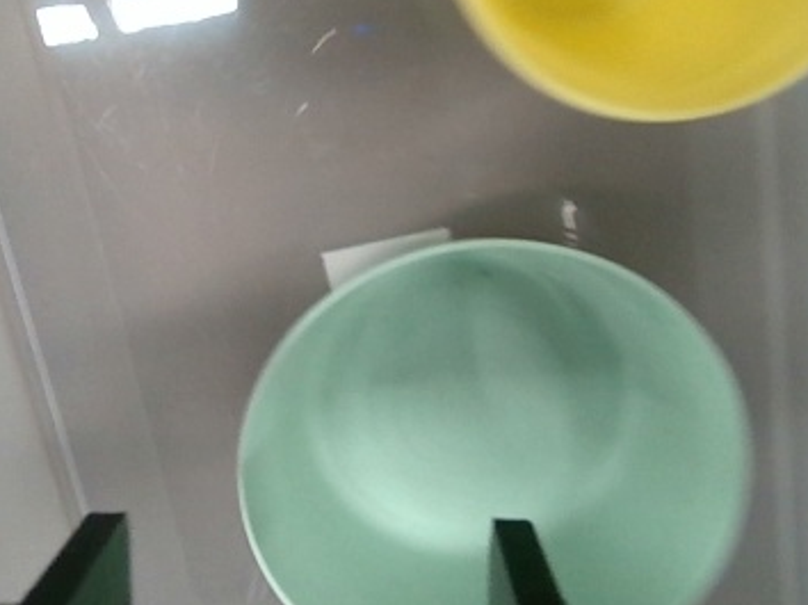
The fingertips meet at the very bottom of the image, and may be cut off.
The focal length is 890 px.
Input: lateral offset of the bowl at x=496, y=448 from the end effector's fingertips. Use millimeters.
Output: Right 49 millimeters
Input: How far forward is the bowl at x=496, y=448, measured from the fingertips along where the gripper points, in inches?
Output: Approx. 3.9 inches
